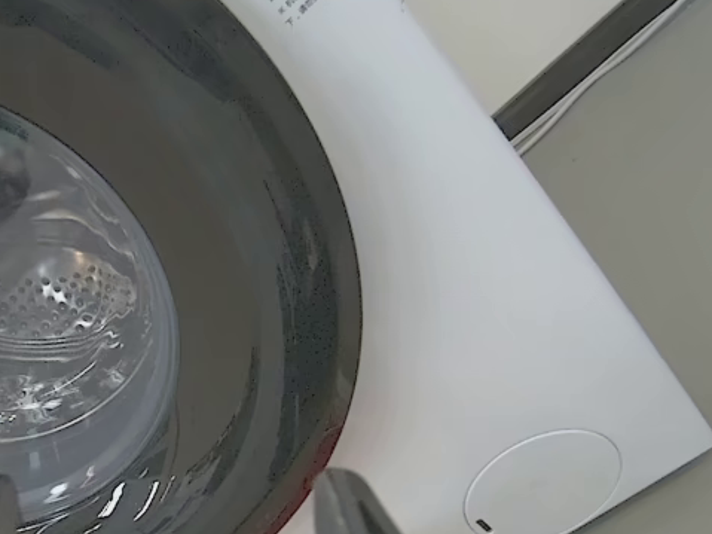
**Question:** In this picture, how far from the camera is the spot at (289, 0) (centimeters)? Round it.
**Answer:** ~40 centimeters

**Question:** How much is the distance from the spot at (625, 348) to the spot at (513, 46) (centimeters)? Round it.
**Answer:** ~56 centimeters

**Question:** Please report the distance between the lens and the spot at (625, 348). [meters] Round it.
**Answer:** ~0.56 meters

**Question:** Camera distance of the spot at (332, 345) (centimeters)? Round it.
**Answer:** ~46 centimeters

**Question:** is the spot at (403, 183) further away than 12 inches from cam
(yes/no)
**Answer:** Yes

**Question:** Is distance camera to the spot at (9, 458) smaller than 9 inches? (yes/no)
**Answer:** No

